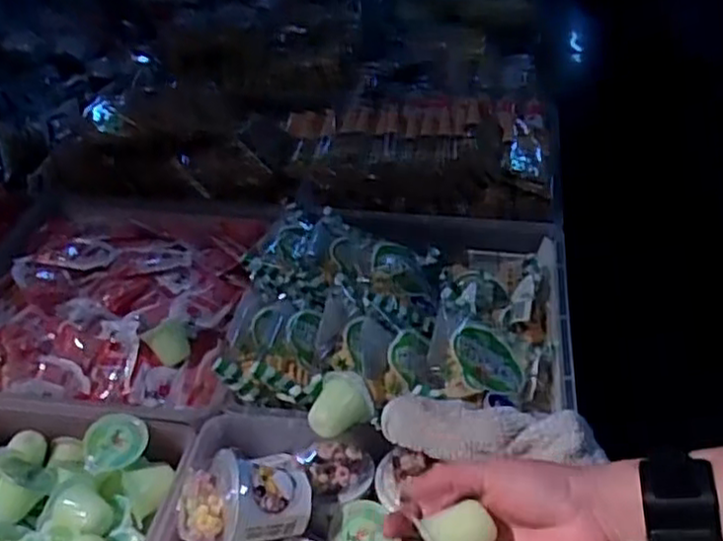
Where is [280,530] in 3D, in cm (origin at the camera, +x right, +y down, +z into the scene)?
(-5.5, 17.7, 48.3)

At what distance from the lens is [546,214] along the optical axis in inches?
31.21

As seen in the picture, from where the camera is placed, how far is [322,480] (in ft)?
1.715

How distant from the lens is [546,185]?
2.645 feet

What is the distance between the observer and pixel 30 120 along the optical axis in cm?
95.8

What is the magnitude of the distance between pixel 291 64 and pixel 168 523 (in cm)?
79.3

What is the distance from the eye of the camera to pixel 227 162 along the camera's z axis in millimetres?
840

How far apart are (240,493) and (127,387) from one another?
0.214 meters

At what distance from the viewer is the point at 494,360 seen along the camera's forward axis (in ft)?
2.058

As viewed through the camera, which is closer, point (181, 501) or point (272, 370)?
point (181, 501)

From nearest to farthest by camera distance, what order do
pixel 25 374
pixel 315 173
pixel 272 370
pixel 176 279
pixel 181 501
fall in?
pixel 181 501
pixel 272 370
pixel 25 374
pixel 176 279
pixel 315 173

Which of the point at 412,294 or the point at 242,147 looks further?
the point at 242,147

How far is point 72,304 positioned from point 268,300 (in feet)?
0.683

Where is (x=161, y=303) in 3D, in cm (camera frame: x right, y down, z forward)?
(-20.0, 3.3, 71.0)

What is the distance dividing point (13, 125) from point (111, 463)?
59.2 cm

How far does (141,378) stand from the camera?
0.634 metres

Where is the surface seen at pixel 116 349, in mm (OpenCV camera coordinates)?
(-225, 73, 652)

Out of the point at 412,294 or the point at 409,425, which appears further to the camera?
the point at 412,294

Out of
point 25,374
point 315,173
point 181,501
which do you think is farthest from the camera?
point 315,173

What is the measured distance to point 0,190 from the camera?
0.831 m

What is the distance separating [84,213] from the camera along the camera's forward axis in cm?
83.4

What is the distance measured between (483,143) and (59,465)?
542 millimetres

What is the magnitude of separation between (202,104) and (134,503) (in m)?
0.538
